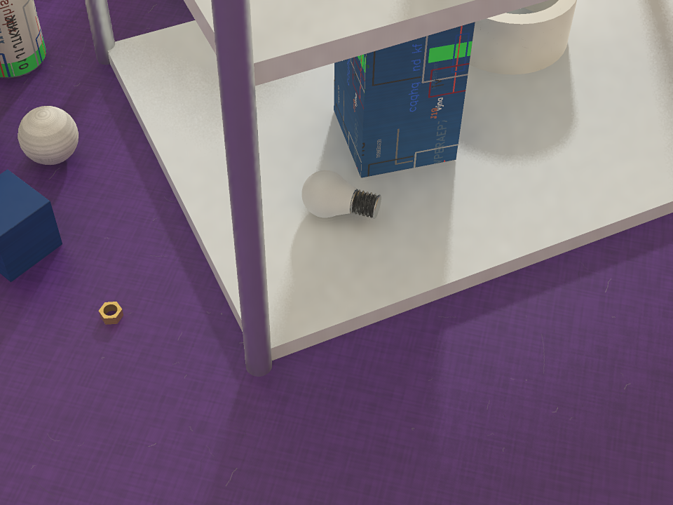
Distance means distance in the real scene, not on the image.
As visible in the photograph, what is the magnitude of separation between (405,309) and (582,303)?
0.116m

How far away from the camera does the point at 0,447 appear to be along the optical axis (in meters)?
0.621

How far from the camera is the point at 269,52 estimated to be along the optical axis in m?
0.485

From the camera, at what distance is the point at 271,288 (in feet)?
2.234

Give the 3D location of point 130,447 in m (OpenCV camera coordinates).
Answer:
(-0.120, 0.114, 0.622)

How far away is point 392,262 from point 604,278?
14.2cm

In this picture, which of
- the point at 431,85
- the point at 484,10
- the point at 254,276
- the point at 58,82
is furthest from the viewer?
the point at 58,82

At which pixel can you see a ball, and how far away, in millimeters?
(48, 135), 737 millimeters

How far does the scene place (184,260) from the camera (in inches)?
28.04

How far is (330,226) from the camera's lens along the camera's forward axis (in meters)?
0.715

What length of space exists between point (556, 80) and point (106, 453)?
434 millimetres

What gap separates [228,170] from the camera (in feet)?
1.713

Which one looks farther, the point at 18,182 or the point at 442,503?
the point at 18,182

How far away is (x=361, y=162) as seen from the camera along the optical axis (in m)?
0.732

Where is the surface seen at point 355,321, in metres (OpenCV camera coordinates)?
(0.012, 0.043, 0.671)

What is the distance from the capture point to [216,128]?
0.775 metres

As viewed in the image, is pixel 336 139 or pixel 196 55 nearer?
pixel 336 139

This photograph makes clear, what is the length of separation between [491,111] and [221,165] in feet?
0.669
